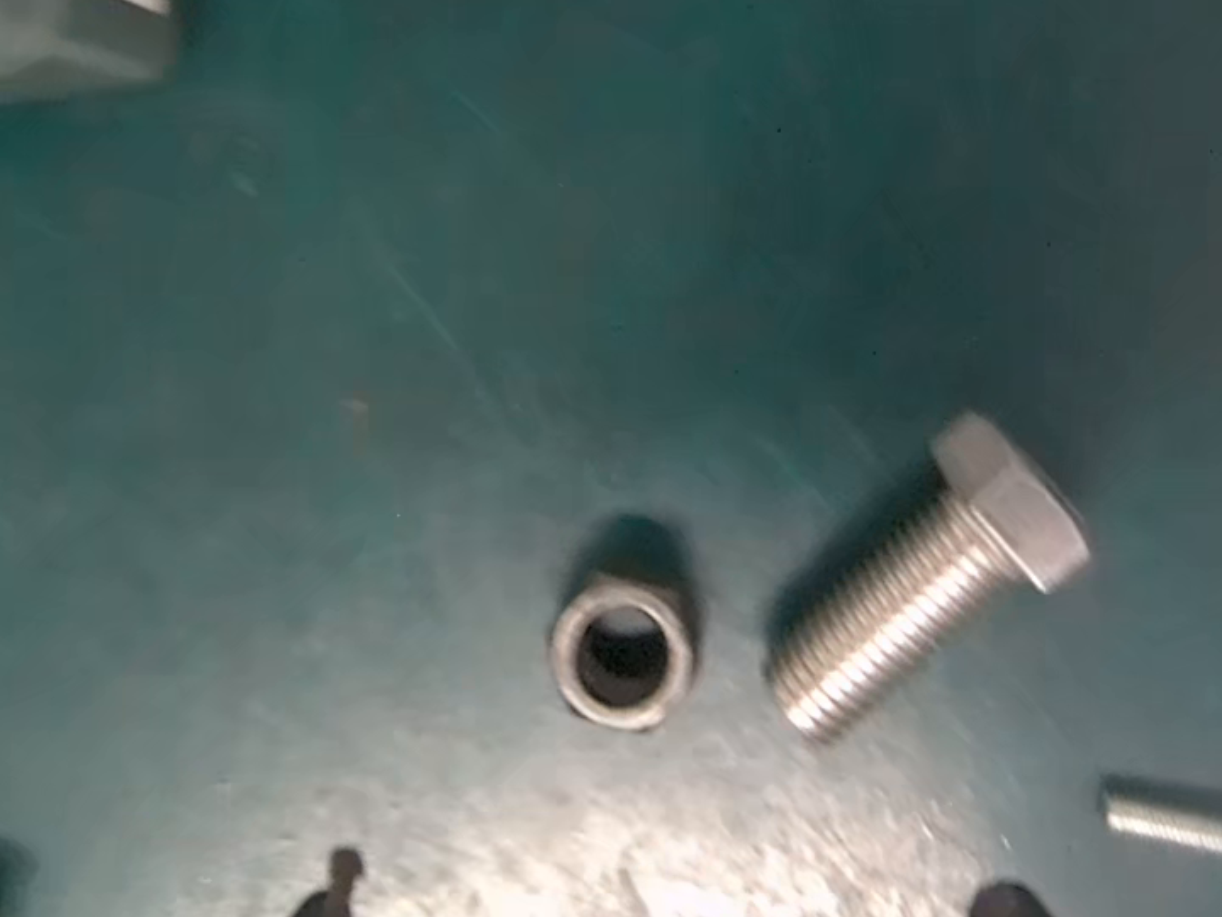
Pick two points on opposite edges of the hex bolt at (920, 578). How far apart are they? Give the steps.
Physical size ≈ 5.2 cm
Opposite edges: (776, 702), (1041, 475)
Size in pixels = √((1041 - 776)² + (702 - 475)²) = 349 px
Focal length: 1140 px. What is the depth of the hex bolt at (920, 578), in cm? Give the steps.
Distance = focal length · physical size / size in pixels = 1140 · 5.2 / 349 = 17.0 cm
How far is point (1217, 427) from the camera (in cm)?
17.4
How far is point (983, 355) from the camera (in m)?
0.177
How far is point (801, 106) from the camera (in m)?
0.178
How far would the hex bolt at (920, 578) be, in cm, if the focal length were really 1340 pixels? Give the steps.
Distance = focal length · physical size / size in pixels = 1340 · 5.2 / 349 = 20.0 cm
